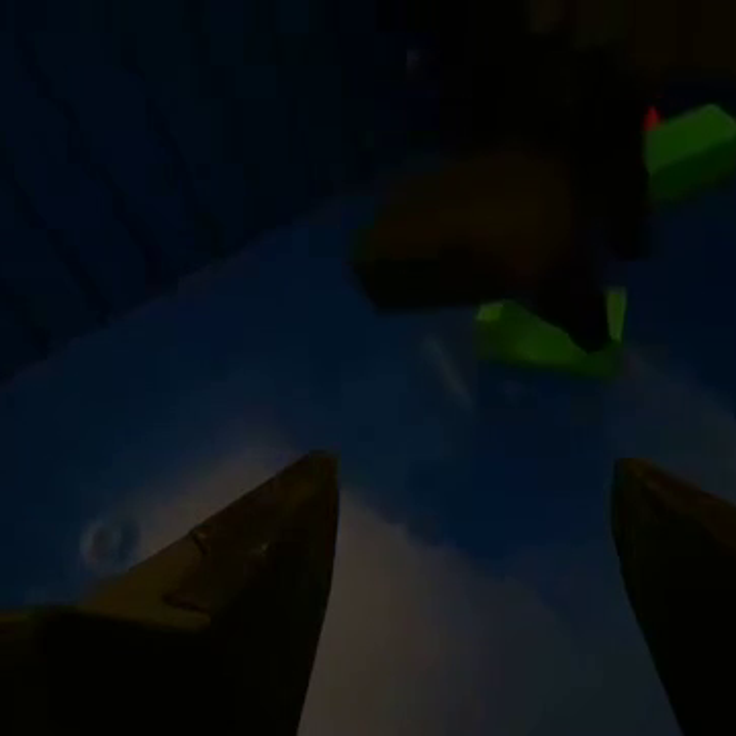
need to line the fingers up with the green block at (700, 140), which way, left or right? right
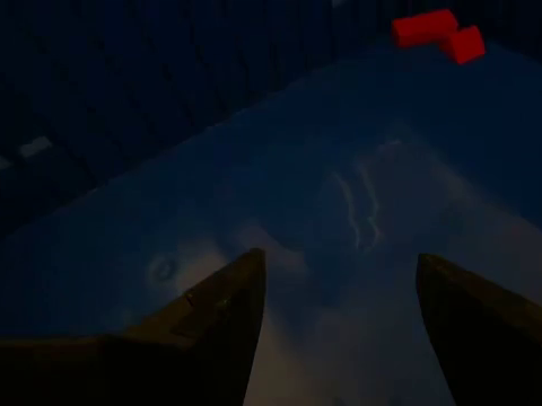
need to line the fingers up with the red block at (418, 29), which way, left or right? right
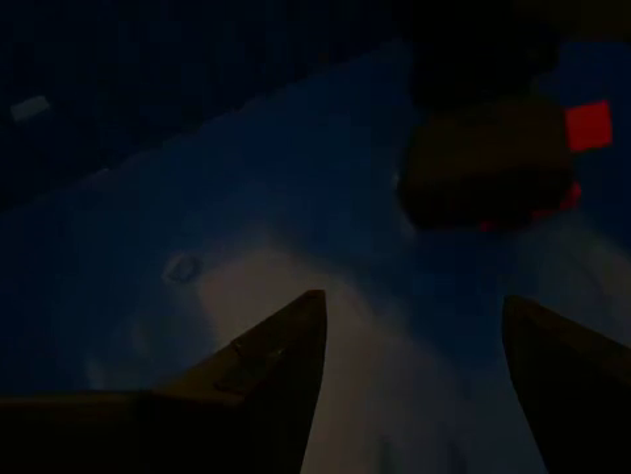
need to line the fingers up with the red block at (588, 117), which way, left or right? right
